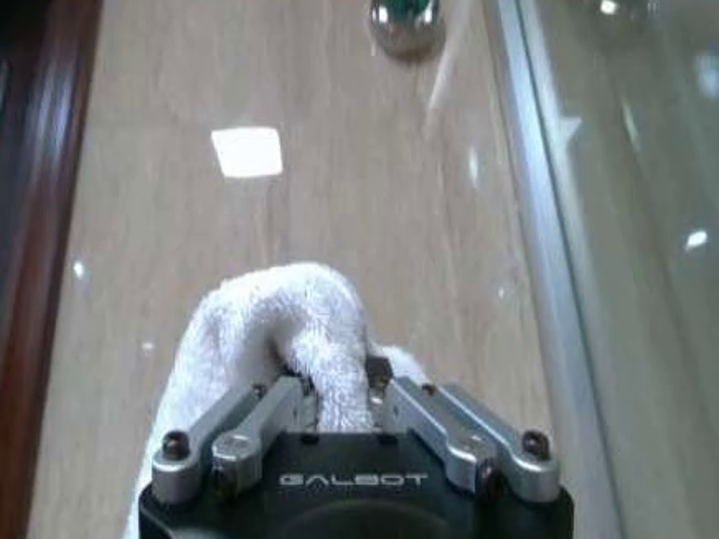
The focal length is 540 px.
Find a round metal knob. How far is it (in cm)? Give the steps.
Pixel: (404, 15)
Opposite edges: (370, 15), (441, 15)
Span in the image = 441 - 370 = 71 px
True span ≈ 8.5 cm
Depth = focal length × true span / span in the image = 540 × 8.5 / 71 = 64.6 cm
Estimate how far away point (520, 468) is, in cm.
12.8
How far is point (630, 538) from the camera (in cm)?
43.5
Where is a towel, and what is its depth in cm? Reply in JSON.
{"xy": [269, 320], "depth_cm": 18.3}
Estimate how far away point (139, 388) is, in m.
0.55
